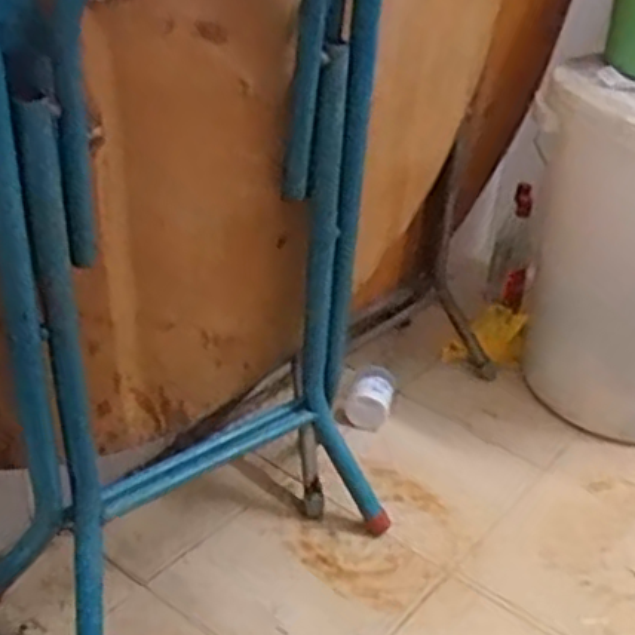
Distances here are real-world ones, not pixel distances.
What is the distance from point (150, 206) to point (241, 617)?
0.582 m

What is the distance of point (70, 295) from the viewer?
0.879 m

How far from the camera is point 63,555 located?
46.70 inches

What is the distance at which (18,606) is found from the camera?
1.147 meters

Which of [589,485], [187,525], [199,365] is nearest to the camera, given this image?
[199,365]

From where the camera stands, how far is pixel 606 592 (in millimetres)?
1224

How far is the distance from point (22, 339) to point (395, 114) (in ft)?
1.782

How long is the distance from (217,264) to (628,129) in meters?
0.715

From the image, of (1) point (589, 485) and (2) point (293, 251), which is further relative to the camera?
(1) point (589, 485)

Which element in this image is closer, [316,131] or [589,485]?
[316,131]

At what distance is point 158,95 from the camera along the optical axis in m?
0.876

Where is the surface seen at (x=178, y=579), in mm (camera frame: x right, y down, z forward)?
(-199, 380, 1208)

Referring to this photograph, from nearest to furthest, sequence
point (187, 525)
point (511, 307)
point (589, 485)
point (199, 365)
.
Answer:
point (199, 365)
point (187, 525)
point (589, 485)
point (511, 307)

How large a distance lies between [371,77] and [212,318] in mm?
348

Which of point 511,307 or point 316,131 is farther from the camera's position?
point 511,307

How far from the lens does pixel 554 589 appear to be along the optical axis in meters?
1.229

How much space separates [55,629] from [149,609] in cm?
12.6

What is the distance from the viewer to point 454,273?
6.328 ft

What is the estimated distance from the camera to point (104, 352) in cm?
98.6

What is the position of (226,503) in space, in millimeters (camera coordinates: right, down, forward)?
(-145, 302, 1353)

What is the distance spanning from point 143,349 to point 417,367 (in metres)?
0.794

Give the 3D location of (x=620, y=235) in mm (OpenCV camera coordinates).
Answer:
(491, -128, 1393)

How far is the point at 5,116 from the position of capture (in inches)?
28.58
